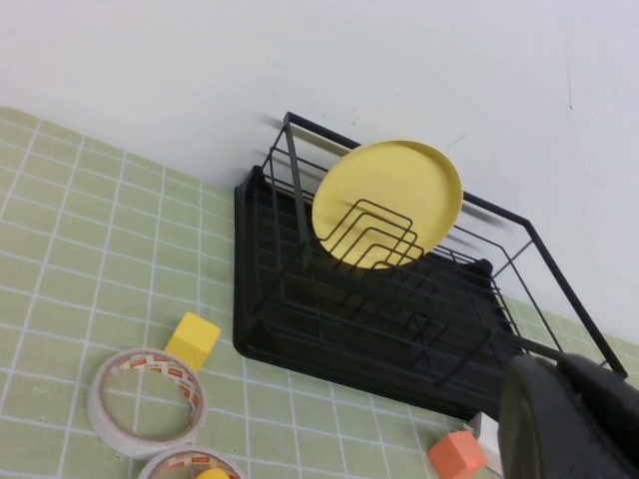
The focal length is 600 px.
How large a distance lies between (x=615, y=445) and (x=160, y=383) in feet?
1.542

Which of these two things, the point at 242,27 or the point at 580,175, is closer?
the point at 242,27

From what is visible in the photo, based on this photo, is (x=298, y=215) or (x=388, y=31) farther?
(x=388, y=31)

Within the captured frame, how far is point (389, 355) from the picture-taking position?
0.689m

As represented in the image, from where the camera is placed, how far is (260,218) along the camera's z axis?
74.8 centimetres

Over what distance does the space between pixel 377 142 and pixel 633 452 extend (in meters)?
0.643

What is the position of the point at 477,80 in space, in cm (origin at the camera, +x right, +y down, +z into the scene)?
(20.3, -21.7, 76.8)

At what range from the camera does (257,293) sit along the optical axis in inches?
23.96

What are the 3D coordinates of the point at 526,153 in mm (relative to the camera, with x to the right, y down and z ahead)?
(290, -137, 841)

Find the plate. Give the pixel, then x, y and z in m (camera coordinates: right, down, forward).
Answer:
(390, 200), at (0.095, -0.067, 0.767)

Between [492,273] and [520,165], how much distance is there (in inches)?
7.89

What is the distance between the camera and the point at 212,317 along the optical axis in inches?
23.69

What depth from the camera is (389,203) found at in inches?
30.32

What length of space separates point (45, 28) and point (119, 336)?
14.72 inches

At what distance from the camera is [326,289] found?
720 millimetres

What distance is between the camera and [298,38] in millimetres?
712

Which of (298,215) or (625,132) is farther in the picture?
(625,132)

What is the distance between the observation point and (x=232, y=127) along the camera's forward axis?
2.507 ft
